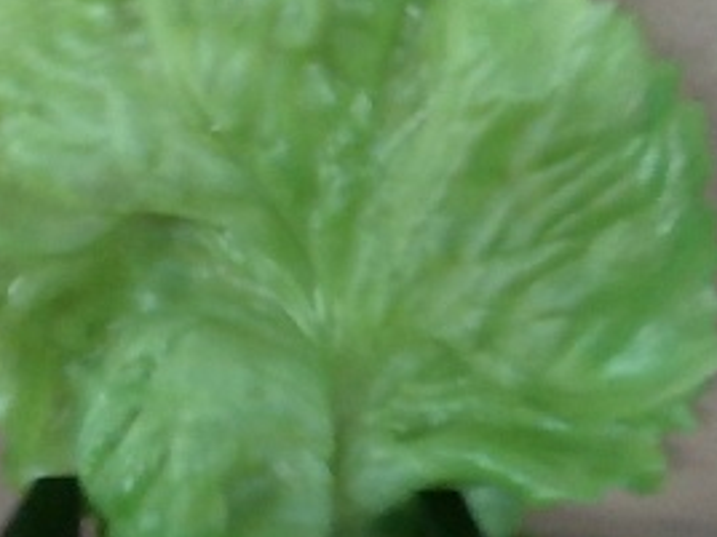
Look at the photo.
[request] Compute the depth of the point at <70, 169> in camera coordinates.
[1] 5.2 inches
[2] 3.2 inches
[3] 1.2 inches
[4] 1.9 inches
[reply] [1] 5.2 inches
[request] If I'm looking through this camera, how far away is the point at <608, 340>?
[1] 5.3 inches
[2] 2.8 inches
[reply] [1] 5.3 inches
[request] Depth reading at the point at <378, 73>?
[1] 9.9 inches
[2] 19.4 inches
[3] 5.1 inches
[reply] [3] 5.1 inches
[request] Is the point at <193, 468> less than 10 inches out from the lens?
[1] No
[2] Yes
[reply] [2] Yes
